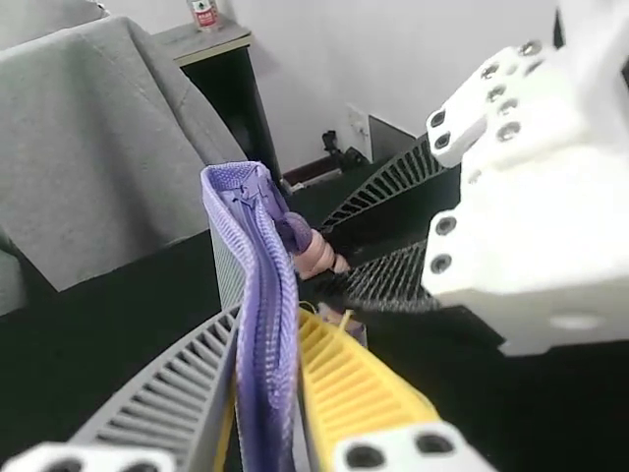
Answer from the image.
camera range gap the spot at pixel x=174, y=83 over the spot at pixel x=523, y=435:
37 cm
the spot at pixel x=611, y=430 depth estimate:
29 cm
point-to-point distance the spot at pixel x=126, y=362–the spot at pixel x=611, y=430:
40 cm
